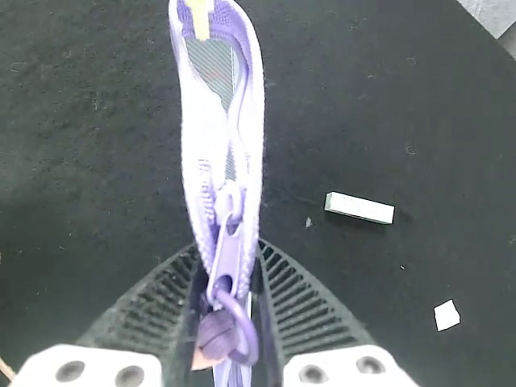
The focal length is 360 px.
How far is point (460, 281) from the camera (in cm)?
34.0
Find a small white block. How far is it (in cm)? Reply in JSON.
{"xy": [360, 206], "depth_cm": 32.4}
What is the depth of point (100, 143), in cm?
30.8
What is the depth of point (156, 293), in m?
0.101
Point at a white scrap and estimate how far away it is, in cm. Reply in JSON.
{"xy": [445, 315], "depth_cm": 33.2}
